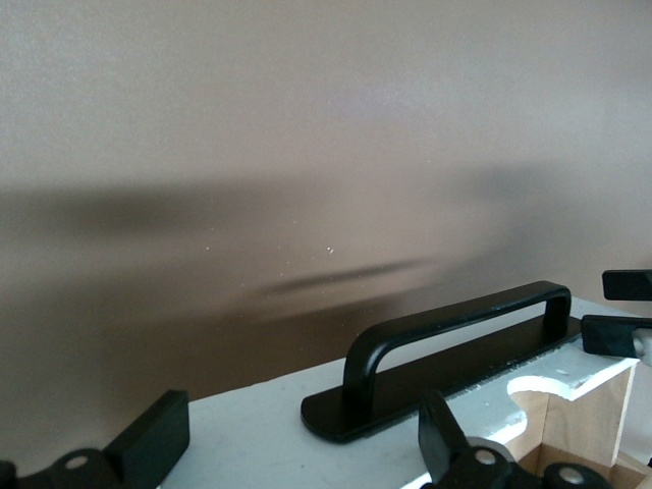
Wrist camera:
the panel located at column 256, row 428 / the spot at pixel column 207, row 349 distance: 14.2 centimetres
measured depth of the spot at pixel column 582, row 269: 59.9 centimetres
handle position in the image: column 457, row 323
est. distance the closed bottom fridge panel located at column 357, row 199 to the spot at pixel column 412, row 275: not found
